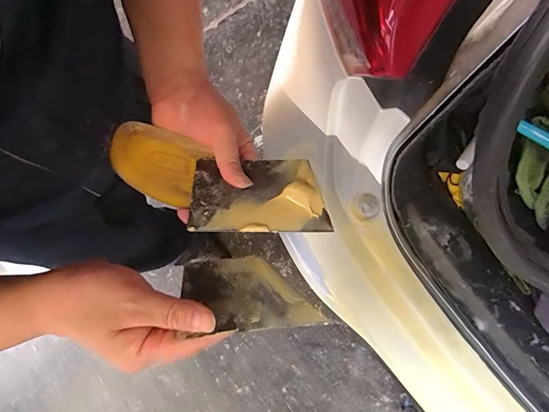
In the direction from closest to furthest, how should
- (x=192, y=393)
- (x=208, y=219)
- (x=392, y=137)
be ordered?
(x=208, y=219)
(x=392, y=137)
(x=192, y=393)

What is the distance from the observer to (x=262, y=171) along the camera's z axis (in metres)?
0.31

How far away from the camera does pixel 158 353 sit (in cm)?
22.7

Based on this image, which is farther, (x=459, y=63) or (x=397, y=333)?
(x=397, y=333)

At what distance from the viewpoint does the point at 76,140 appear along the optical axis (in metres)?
0.27

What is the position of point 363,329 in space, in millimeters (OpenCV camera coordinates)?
(146, 201, 552)

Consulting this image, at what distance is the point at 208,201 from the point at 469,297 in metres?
0.39

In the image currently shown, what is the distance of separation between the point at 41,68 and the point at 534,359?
63.0 centimetres

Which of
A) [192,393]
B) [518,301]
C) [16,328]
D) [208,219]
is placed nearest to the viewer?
[16,328]

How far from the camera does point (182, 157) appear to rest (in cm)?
31.4

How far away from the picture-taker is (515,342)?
1.506ft

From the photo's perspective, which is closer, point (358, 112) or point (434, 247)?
point (358, 112)

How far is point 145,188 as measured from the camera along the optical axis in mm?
300

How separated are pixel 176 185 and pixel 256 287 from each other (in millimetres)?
118

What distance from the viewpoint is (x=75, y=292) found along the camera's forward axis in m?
0.22

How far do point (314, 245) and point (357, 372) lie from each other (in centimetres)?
80.4

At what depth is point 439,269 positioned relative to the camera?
481 millimetres

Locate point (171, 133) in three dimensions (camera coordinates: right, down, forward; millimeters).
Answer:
(-96, -67, 316)

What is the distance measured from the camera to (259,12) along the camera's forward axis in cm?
148.5

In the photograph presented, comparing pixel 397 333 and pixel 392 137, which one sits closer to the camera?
pixel 392 137

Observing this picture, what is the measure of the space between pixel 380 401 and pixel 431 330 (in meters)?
0.84

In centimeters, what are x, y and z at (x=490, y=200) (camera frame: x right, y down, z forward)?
(18.7, -0.5, 29.4)

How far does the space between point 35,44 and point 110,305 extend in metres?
0.18
